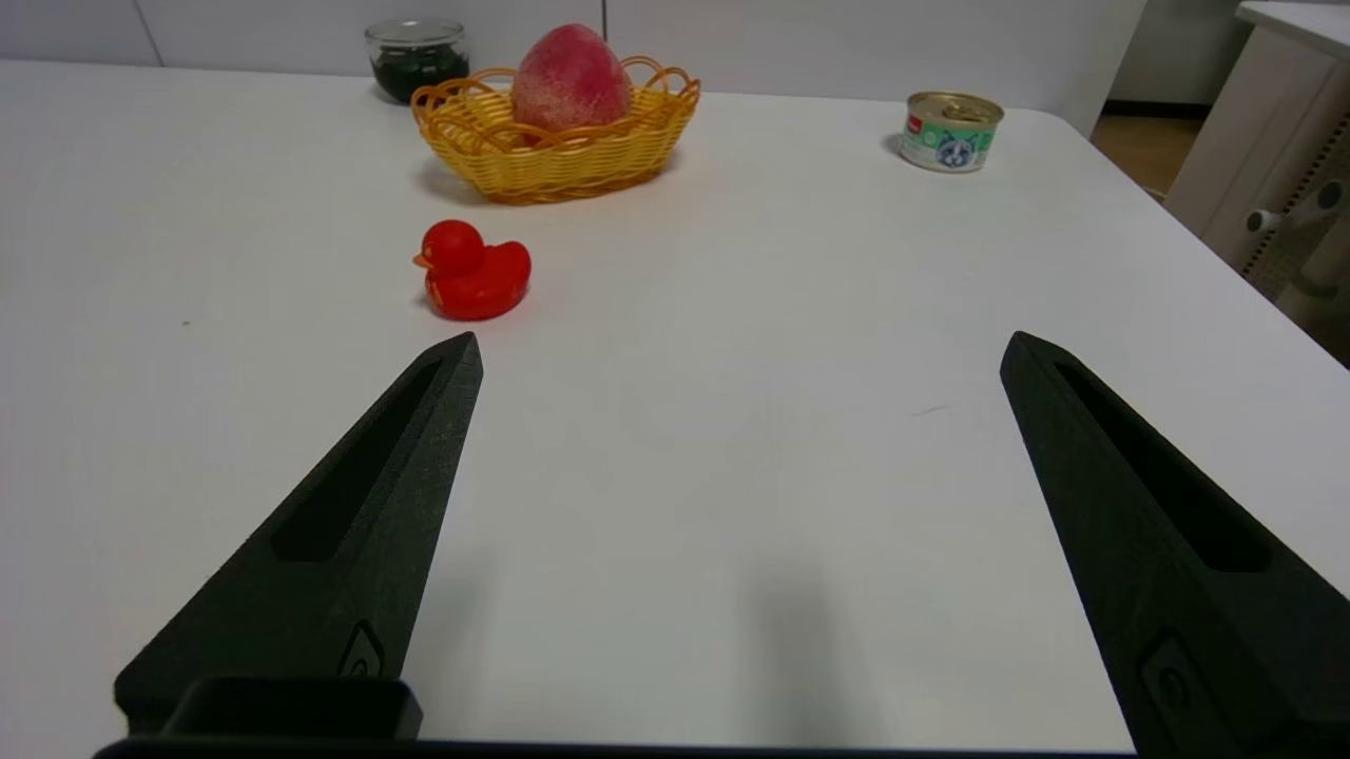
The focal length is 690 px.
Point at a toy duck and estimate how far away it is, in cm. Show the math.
Position in the image: (476, 277)
Edges: (417, 255), (523, 296)
Span in pixels = √((523 − 417)² + (296 − 255)²) = 114 px
Real span ≈ 5.0 cm
Depth = focal length × real span / span in pixels = 690 × 5.0 / 114 = 30.3 cm
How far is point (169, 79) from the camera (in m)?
0.579
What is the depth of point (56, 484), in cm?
24.5
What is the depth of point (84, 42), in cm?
59.8
